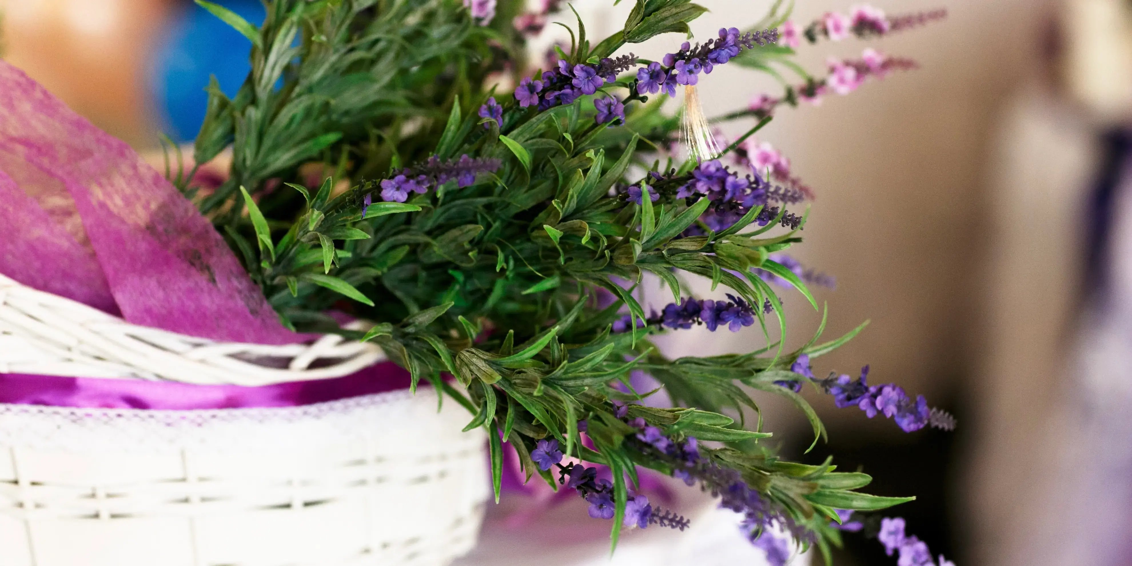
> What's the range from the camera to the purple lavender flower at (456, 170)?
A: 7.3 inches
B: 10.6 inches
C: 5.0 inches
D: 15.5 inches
D: 15.5 inches
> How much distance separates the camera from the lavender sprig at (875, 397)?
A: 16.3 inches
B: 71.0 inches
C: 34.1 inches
A: 16.3 inches
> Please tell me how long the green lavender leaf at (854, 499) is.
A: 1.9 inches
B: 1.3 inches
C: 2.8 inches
A: 1.9 inches
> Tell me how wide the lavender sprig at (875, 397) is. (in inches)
0.6 inches
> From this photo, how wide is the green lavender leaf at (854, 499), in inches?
0.3 inches
